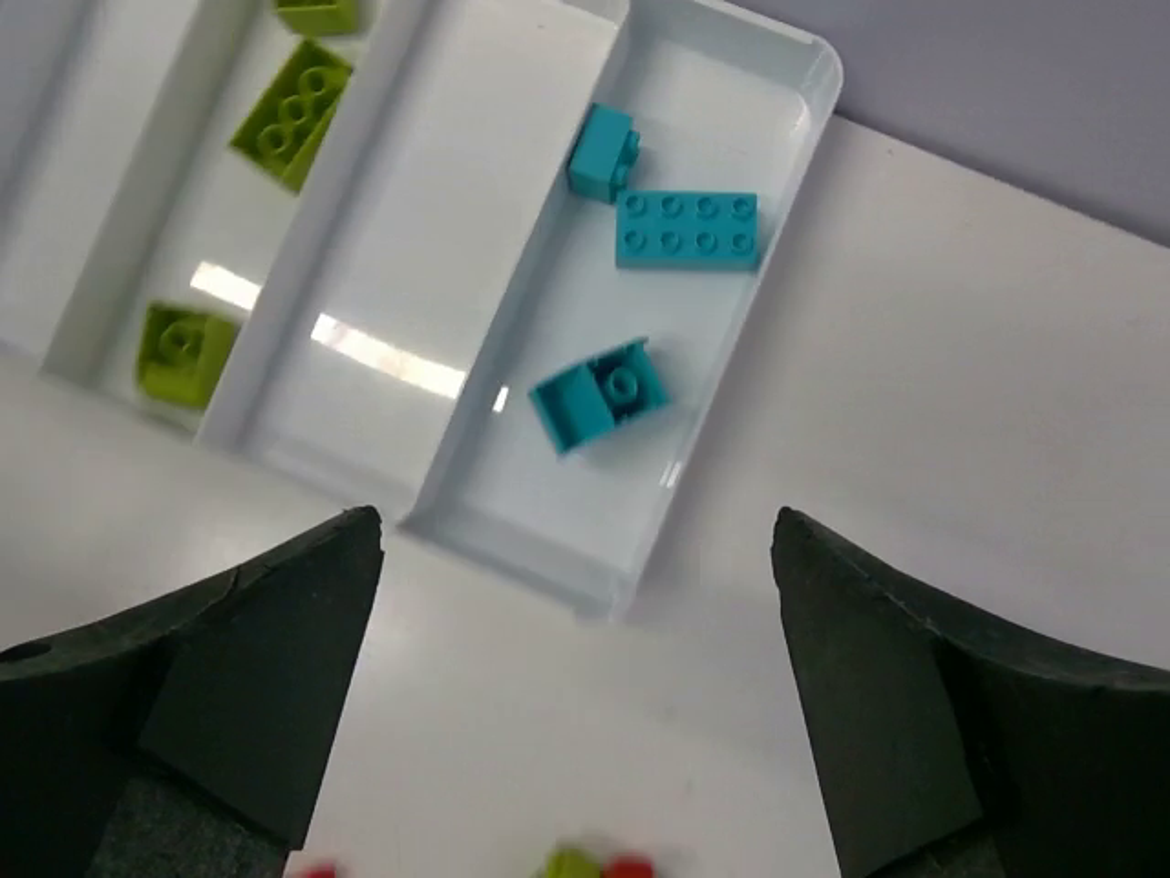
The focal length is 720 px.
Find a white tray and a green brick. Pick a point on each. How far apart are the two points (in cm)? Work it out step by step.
White tray: pixel (461, 278), depth ~ 33.0 cm
Green brick: pixel (282, 132), depth ~ 31.4 cm
Gap across the image ~ 9.8 cm
Depth gap = 33.0 - 31.4 = 1.6 cm
Total distance = sqrt(gap across the image**2 + depth gap**2) = sqrt(9.8**2 + 1.6**2) = 9.9 cm
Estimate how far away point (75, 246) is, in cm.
34.1
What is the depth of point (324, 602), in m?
0.122
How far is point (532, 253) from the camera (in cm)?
32.2
